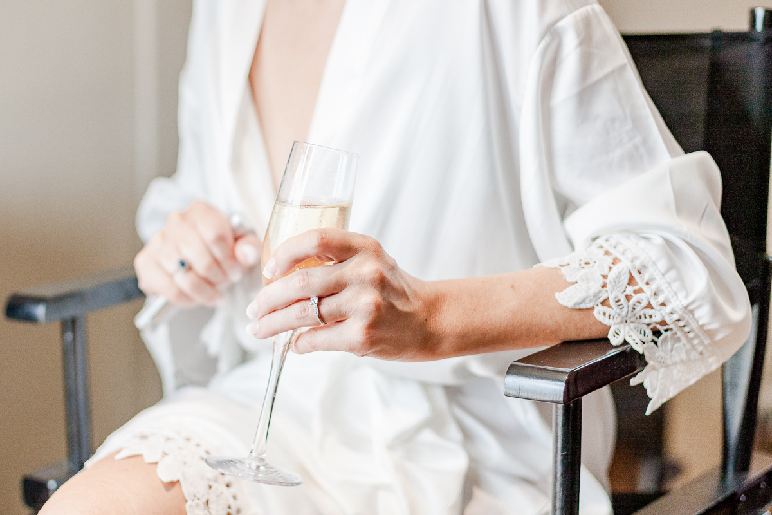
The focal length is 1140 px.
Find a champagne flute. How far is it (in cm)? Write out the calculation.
Location: (292, 217)
Edge pixels: (250, 479), (321, 148)
Apparent size = √((321 - 250)² + (479 - 148)²) = 339 px
Physical size ≈ 21.5 cm
Depth = focal length · physical size / apparent size = 1140 · 21.5 / 339 = 72.3 cm
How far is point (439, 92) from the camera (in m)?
0.901
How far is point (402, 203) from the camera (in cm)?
92.1
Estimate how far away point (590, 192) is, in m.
0.878
